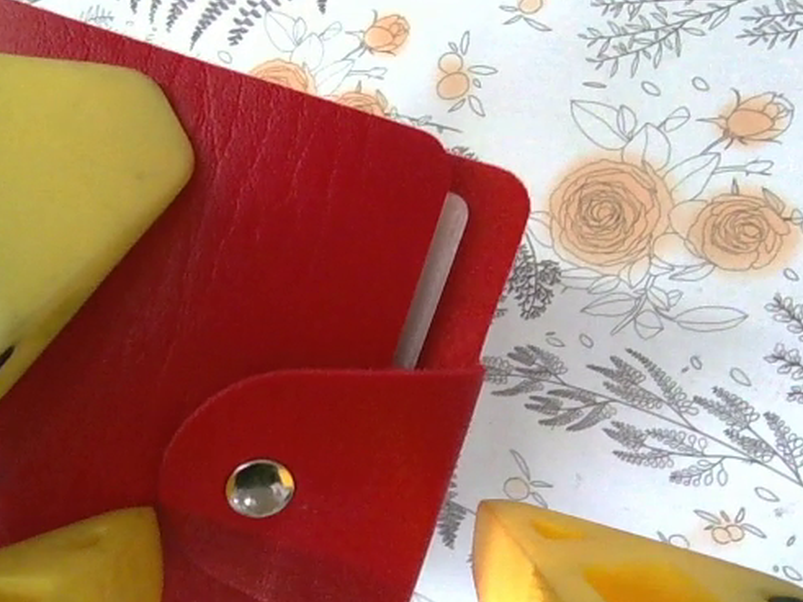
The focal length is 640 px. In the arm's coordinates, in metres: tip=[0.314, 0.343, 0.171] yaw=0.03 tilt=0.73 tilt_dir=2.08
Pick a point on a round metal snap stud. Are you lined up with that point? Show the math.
Round metal snap stud: at (259, 486)
Spot straight below the gripper: (318, 535)
Offset right in the picture ~ -0.005 m
Offset up in the picture ~ 0.008 m
Picture right, in the arm's axes = (cos(yaw), sin(yaw)) = (cos(0.03), sin(0.03)) = (1.000, 0.030)
Picture up, in the arm's axes = (-sin(yaw), cos(yaw)) = (-0.030, 1.000)
Move = offset right * picture right + offset up * picture up = -0.005 * (1.000, 0.030) + 0.008 * (-0.030, 1.000) = (-0.005, 0.008) m
Target = tip + move = (0.314, 0.343) + (-0.005, 0.008) = (0.309, 0.351) m
Length of the move = sqrt((-0.005)**2 + 0.008**2) = 0.009 m
Lined up (within 0.02 m)? 0.009 < 0.02, so yes
